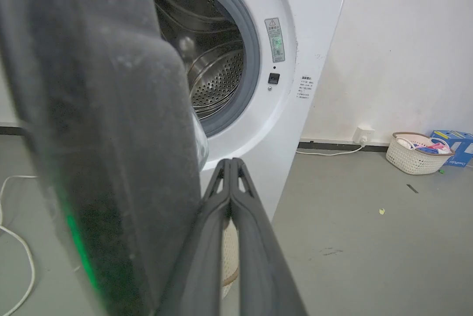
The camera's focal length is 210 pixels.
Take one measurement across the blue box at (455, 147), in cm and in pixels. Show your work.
Real size ≈ 21.7 cm
Edge pixels: (453, 166), (457, 131)
Size in the image = sqrt((457 - 453)^2 + (166 - 131)^2) = 35 px
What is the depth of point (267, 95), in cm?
47.7
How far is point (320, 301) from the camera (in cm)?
54.1
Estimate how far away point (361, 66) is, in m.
1.001
